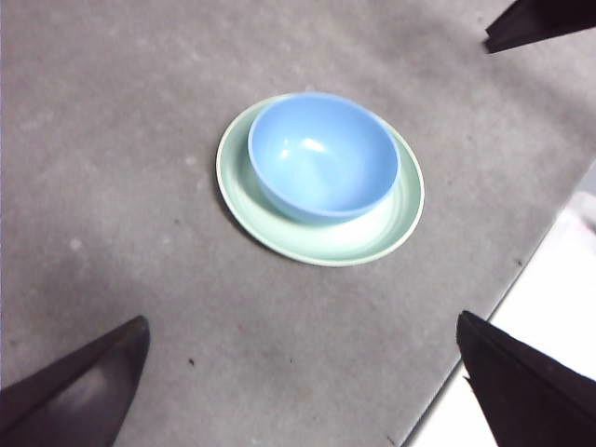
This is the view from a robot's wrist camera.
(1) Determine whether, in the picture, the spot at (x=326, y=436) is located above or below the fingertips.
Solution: Below.
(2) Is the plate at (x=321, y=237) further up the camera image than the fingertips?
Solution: Yes.
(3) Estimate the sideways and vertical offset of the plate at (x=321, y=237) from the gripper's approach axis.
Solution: 0.014 m right / 0.076 m down.
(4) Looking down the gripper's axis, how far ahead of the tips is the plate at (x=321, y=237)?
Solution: 0.253 m.
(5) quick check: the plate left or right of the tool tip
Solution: Right.
